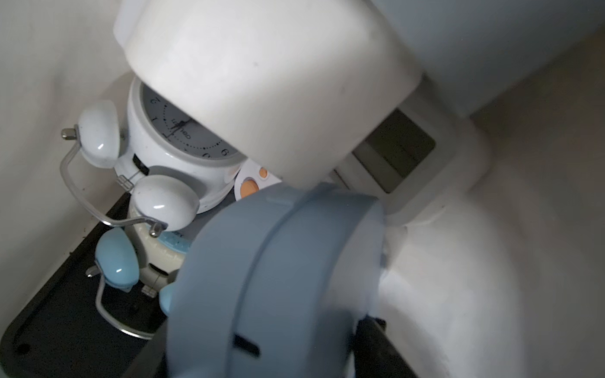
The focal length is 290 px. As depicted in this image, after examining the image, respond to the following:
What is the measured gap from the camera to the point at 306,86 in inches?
2.50

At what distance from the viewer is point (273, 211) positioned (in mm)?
78

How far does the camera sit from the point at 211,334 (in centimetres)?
6.8

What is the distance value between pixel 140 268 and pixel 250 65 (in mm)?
179

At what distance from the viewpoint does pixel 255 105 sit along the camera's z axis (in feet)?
0.21

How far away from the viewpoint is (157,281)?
7.45 inches

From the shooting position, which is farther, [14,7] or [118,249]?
[118,249]

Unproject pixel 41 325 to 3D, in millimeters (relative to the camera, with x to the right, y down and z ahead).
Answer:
(-162, 79, 169)

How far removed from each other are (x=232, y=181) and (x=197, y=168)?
21 mm

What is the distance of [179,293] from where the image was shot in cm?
7.3

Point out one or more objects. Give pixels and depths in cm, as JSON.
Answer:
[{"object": "light blue alarm clock", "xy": [279, 283], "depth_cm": 6.7}]

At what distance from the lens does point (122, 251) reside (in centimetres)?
18.0

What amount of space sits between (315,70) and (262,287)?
4.7 centimetres

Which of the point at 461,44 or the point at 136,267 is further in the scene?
the point at 136,267

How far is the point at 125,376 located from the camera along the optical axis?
6.8cm

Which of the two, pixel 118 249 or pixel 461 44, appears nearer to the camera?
pixel 461 44

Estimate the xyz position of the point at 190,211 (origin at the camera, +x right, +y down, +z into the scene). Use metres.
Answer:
(-0.057, 0.010, 0.142)

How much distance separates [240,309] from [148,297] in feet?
0.52
